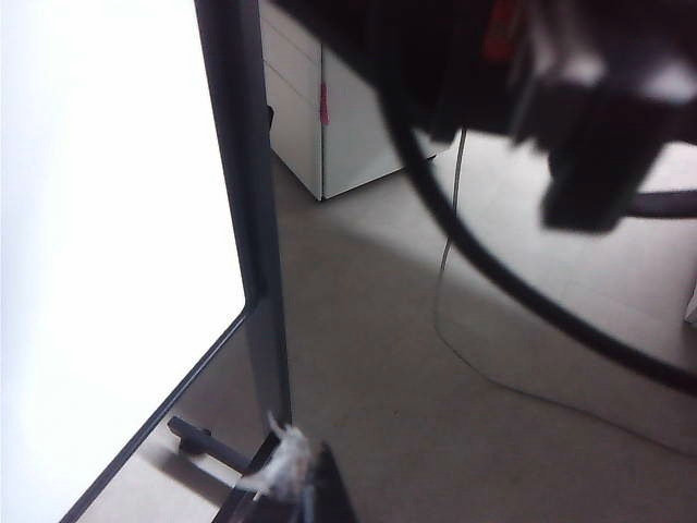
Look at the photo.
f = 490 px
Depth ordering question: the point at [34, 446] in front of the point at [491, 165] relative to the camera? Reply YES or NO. YES
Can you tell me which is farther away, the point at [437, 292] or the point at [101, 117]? The point at [437, 292]
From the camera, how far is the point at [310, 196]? 1481 mm
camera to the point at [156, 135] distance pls 270 mm
